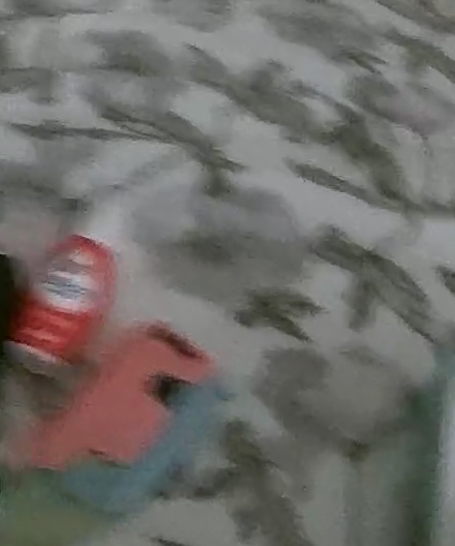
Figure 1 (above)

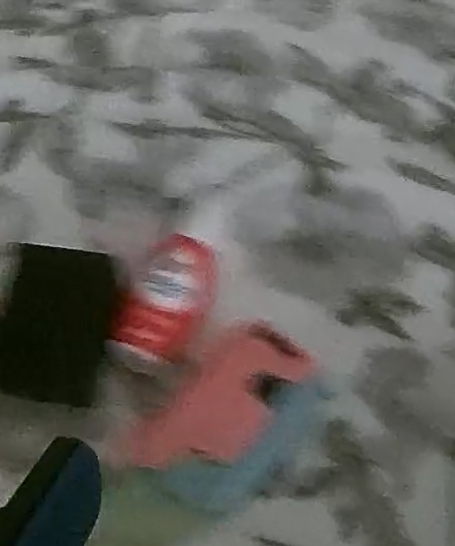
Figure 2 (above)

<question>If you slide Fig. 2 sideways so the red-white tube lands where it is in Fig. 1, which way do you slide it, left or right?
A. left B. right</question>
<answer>A. left</answer>
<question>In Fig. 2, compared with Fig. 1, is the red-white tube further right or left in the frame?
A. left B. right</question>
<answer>B. right</answer>
